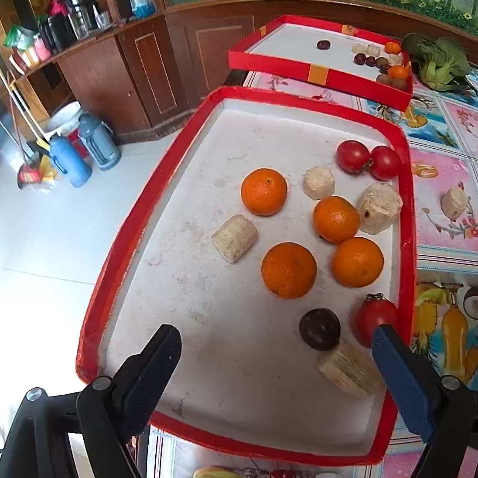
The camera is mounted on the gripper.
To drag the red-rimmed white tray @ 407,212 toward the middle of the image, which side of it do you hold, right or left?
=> left
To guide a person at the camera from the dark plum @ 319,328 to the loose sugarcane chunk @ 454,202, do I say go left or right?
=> right
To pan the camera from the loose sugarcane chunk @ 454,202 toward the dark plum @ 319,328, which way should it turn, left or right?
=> left
